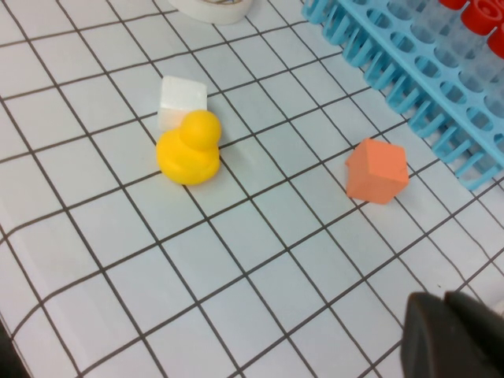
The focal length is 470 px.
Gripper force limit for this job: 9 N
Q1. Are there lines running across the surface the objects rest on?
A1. Yes, dark lines form a grid across it.

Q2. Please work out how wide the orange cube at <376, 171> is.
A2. around 2.0 inches

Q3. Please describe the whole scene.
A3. A white surface with dark grid lines holds a few small items, including a yellow toy duck, a white block and an orange block. A blue rack with red pieces in it sits at the top right, and part of a round whitish object shows at the top edge. Something dark, likely part of the gripper, reaches in at the lower right.

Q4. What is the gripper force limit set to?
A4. 9 N

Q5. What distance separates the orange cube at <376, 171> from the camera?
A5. around 14.2 inches

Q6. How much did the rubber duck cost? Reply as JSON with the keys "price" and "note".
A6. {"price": null, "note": "The photo can't show what it cost."}

